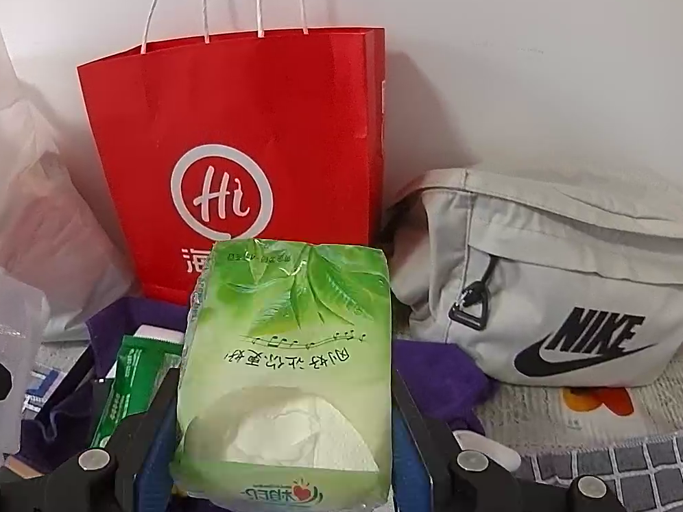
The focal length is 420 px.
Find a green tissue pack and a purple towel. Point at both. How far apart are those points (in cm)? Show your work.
Green tissue pack: pixel (284, 369), depth ~ 10.5 cm
Purple towel: pixel (440, 375), depth ~ 32.2 cm
Difference across the image ~ 14.1 cm
Depth difference = 32.2 - 10.5 = 21.7 cm
Distance = sqrt(difference across the image**2 + depth difference**2) = sqrt(14.1**2 + 21.7**2) = 25.9 cm
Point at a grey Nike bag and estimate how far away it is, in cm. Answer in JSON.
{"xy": [562, 279], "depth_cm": 27.8}
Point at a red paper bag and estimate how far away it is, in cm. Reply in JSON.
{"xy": [249, 133], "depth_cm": 28.9}
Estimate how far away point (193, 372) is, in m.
0.11
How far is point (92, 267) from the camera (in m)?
0.40
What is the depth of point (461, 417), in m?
0.28
